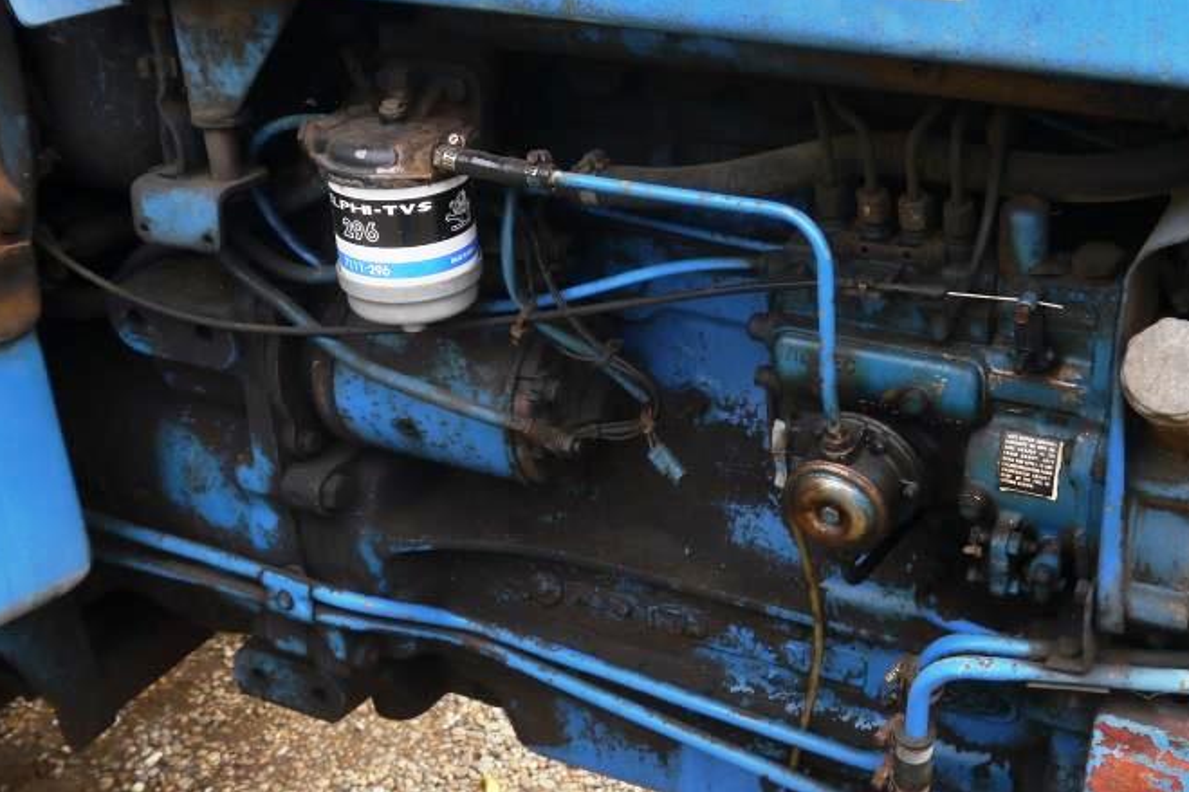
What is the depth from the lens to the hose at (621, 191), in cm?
88.9
